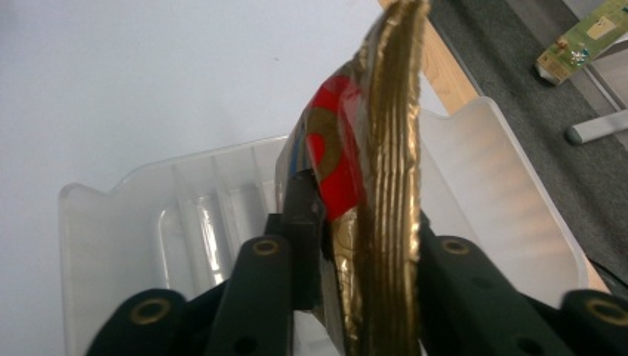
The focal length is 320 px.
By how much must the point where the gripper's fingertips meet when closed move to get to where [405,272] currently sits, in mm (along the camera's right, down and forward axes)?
(10, 11, -45)

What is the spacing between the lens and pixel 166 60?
10.98 inches

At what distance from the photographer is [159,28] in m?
0.29

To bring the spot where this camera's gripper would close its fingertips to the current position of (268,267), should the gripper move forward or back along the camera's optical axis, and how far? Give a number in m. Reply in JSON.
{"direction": "back", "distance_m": 0.044}

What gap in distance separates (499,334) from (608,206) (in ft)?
4.41

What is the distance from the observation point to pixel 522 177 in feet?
0.61

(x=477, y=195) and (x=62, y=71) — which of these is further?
(x=62, y=71)

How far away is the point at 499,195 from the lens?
0.662 ft

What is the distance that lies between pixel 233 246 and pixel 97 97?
167mm

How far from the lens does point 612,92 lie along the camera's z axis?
1195 millimetres

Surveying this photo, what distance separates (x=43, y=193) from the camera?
227 mm

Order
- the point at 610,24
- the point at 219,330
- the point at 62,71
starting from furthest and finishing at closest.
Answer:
the point at 610,24
the point at 62,71
the point at 219,330

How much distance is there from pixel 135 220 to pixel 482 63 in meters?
1.29

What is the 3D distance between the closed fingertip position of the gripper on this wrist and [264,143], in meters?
0.10

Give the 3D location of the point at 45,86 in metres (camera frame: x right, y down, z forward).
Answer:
(-0.216, -0.074, 0.257)

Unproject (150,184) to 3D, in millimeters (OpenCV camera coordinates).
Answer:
(-105, 4, 207)

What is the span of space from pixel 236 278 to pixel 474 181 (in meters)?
0.20

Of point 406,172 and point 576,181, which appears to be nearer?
point 406,172

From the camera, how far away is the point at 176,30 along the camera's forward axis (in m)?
0.29

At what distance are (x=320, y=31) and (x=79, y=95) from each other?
21.7cm

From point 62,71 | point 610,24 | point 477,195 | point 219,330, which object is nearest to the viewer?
point 219,330

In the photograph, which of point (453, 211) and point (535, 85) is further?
point (535, 85)

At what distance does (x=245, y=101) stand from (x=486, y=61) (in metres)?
1.20

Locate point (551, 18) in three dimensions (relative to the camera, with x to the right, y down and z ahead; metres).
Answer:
(0.968, -0.648, 1.291)

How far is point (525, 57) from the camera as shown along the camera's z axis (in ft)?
3.94

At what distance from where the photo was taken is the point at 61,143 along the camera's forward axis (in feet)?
0.79

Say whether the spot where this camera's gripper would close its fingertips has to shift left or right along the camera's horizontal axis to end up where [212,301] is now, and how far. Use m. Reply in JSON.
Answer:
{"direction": "left", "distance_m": 0.031}
